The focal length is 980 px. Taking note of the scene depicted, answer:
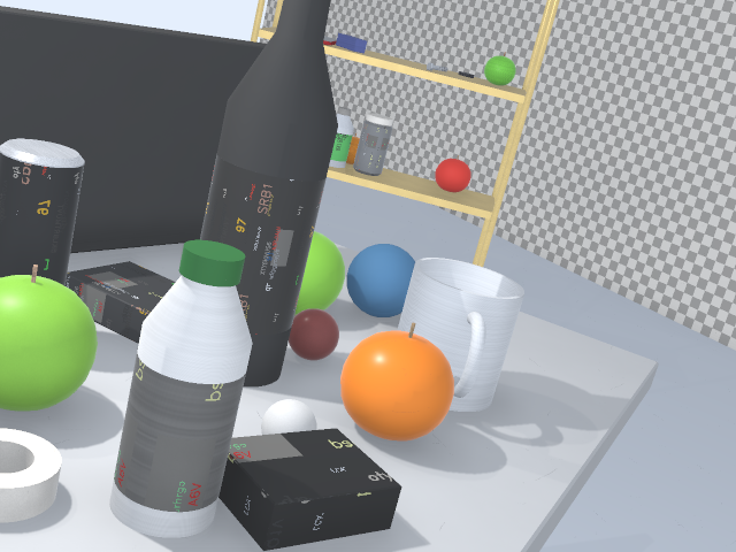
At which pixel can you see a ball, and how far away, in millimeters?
(380,280), 850 millimeters

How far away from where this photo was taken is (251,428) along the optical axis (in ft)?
2.034

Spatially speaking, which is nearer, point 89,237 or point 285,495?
point 285,495

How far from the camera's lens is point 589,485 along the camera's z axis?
2187 mm

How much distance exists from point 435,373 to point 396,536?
122mm

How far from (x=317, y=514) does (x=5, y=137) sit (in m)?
0.381

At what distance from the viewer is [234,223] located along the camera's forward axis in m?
0.642

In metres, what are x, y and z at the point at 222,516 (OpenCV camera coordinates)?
(-0.077, 0.127, 0.516)

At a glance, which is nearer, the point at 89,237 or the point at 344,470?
the point at 344,470

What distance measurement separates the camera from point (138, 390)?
0.472m

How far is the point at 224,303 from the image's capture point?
0.466m

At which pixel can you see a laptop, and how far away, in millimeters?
(68,97), 718 millimeters

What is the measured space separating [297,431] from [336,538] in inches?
2.81

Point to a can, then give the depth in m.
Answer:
[32,209], 0.608 m

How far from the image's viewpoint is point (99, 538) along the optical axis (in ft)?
1.547

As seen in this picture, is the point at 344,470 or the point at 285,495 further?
the point at 344,470

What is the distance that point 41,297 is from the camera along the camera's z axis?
0.546 metres

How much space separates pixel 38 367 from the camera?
53.5 centimetres

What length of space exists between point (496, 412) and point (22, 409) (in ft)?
1.150

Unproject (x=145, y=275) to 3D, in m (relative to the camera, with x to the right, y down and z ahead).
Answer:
(-0.175, 0.000, 0.767)
